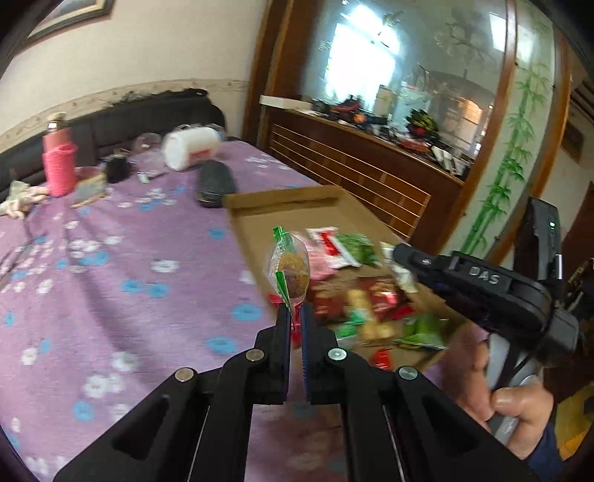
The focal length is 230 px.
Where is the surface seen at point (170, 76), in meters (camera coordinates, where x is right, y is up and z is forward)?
(-0.857, 1.192, 1.057)

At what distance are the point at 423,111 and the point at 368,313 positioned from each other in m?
0.964

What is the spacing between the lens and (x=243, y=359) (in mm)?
76

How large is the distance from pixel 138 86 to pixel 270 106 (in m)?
0.939

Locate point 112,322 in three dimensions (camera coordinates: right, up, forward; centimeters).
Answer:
(-17.9, -7.1, 16.2)

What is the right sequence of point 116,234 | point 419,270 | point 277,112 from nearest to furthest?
point 419,270
point 116,234
point 277,112

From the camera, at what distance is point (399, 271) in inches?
7.47

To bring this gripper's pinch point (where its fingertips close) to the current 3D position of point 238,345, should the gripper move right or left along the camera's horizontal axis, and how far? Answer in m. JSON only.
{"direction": "left", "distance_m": 0.051}

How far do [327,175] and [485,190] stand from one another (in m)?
0.744

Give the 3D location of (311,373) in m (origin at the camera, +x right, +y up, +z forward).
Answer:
(0.006, -0.043, 0.071)

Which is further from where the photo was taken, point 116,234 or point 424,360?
point 116,234

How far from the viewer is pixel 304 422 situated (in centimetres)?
14.4

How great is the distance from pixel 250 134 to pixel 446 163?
133.1 cm

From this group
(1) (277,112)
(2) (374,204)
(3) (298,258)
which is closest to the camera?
(3) (298,258)

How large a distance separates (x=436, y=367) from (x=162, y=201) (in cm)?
46.2

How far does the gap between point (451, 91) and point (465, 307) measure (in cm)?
97.7

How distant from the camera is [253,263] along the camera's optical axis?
26.9 cm

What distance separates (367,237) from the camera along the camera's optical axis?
1.159ft

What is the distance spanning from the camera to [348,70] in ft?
3.207

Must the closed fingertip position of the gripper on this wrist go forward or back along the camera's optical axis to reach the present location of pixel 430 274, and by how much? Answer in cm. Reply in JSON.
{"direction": "forward", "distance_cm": 2.9}

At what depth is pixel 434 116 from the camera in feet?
2.372

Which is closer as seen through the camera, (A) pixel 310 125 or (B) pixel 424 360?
(B) pixel 424 360

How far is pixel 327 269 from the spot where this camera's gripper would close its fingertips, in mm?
132

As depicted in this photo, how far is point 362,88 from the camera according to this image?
0.956 meters

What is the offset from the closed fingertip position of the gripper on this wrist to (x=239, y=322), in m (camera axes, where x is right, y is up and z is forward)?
(-0.054, -0.036, 0.077)

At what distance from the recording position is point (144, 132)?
1025mm

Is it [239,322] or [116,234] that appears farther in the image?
[116,234]
